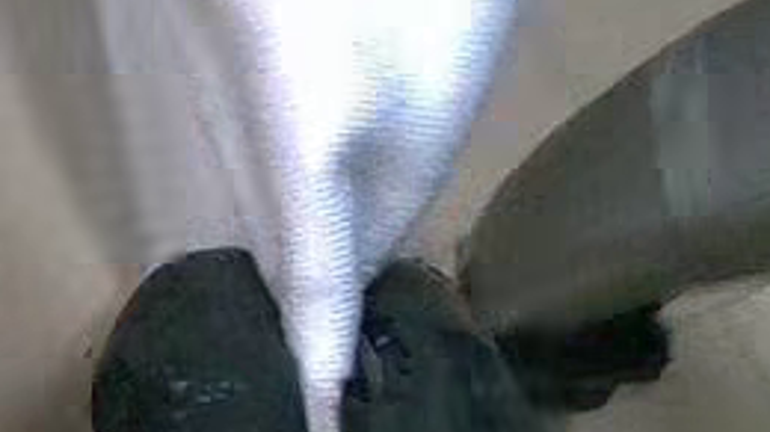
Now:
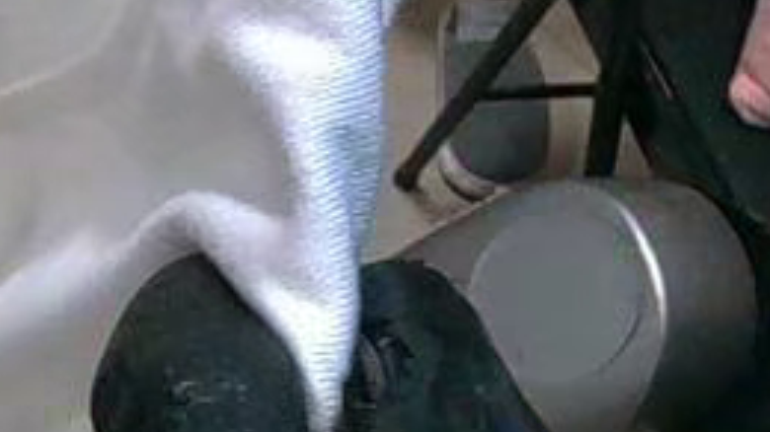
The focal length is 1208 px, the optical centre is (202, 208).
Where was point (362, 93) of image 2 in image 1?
moved
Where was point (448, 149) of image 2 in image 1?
out of view
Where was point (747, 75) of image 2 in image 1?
out of view
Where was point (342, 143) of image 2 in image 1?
moved
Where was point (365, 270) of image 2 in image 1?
on the gripper
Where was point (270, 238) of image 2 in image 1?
moved
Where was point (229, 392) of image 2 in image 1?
on the gripper
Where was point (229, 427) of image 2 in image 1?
on the gripper
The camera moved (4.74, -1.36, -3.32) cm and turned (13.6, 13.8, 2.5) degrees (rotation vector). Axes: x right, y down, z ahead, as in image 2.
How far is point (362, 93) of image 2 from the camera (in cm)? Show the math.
In image 1: it moved, so can't triangulate
Depth by eye ≈ 7.9 cm
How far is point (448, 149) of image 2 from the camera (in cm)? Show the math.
In image 1: out of view, so can't triangulate
Depth by eye ≈ 120.3 cm
